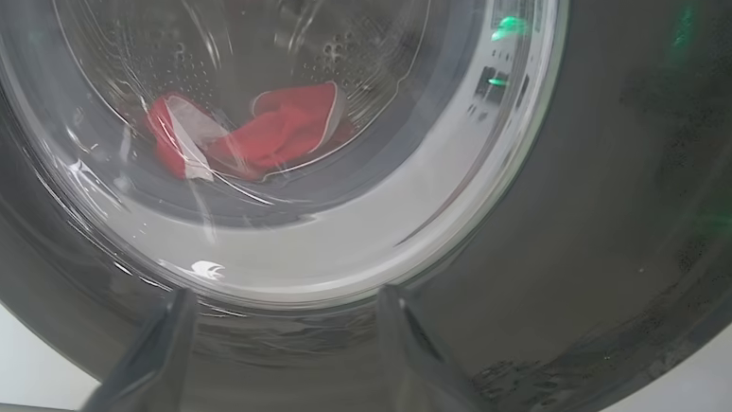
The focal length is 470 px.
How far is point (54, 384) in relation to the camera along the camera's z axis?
430 millimetres

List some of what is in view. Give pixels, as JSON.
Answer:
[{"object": "glass", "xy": [258, 137]}]

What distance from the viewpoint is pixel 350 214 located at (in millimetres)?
400

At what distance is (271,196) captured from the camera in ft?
1.28

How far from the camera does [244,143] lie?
0.40 m

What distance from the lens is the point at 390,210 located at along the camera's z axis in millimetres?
388

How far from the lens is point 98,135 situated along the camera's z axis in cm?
31.5

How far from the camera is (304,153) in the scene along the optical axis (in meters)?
0.41
